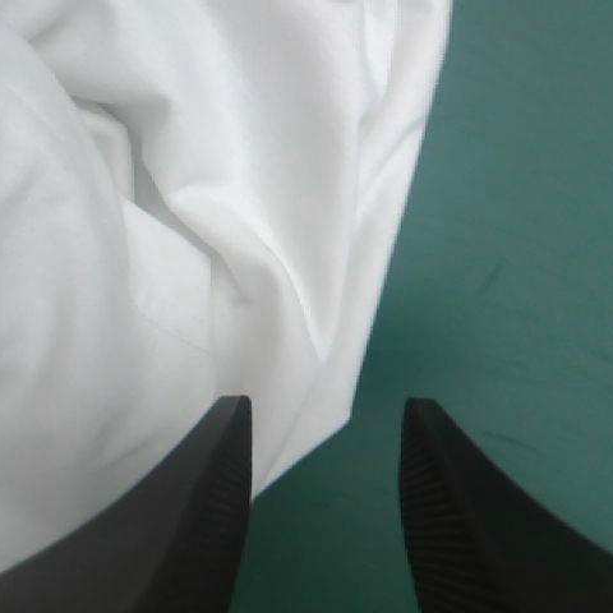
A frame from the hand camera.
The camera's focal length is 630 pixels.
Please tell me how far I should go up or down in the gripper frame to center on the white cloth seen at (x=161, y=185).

0.039 m up

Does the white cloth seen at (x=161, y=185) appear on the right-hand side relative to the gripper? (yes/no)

no

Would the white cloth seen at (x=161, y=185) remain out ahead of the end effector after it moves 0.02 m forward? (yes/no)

yes

